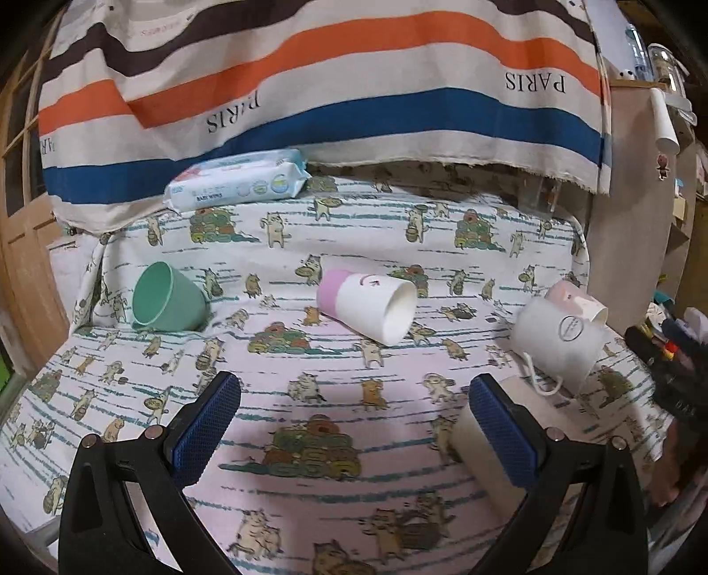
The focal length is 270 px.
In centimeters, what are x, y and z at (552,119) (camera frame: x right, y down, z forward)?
(30.5, -27.0, 26.5)

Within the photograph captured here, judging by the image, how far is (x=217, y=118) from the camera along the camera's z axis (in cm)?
34.1

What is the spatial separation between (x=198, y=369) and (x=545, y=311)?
0.390m

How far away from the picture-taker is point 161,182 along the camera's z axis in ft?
1.105

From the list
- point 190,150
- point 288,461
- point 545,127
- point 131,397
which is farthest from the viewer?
point 190,150

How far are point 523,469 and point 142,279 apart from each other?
17.24 inches

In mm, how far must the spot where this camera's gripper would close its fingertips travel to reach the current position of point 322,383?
141

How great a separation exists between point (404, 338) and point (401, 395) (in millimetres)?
96

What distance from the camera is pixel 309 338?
323 mm

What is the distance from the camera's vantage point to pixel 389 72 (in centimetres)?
29.0

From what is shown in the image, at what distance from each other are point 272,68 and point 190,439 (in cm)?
46.5

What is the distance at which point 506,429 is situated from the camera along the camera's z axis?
2.85 inches

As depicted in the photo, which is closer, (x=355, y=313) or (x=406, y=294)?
(x=355, y=313)

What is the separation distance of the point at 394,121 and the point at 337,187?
0.475 feet

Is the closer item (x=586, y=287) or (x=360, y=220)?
(x=360, y=220)

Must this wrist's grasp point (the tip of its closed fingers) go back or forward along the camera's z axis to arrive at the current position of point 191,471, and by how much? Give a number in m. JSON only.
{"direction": "back", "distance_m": 0.070}

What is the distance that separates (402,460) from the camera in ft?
0.596

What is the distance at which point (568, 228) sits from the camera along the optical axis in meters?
0.406

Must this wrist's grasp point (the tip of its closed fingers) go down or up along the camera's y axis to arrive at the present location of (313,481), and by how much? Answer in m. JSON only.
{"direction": "down", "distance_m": 0.101}

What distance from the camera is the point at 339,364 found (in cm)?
28.6

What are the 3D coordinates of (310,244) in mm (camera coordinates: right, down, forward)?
(-57, -70, 366)

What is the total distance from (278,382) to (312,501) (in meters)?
0.129

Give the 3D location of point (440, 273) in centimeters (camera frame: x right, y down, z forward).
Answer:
(13.9, -3.6, 41.6)

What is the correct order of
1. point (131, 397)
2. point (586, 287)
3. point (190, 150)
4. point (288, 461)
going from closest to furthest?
point (288, 461) < point (131, 397) < point (190, 150) < point (586, 287)

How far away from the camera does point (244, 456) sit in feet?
0.579

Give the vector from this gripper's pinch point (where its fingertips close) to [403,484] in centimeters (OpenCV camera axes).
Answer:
(3.7, 10.4, 3.2)

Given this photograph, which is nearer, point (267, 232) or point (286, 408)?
point (286, 408)
